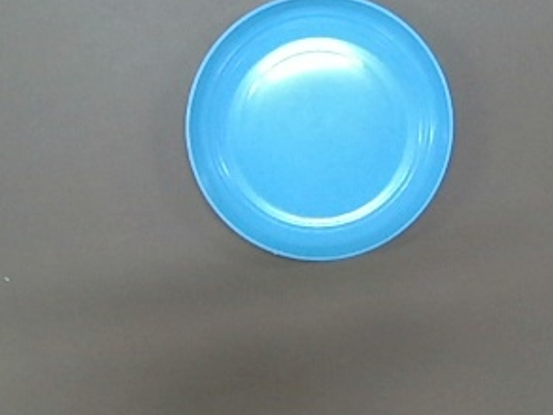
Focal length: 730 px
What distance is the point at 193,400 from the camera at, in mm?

591mm.

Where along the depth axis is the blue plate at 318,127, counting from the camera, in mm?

558mm.

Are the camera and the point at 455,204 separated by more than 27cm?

Yes.

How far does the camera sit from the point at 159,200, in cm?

56.8cm.

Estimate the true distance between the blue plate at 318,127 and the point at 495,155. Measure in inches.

5.6in.

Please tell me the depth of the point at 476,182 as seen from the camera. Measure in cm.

57.3cm.

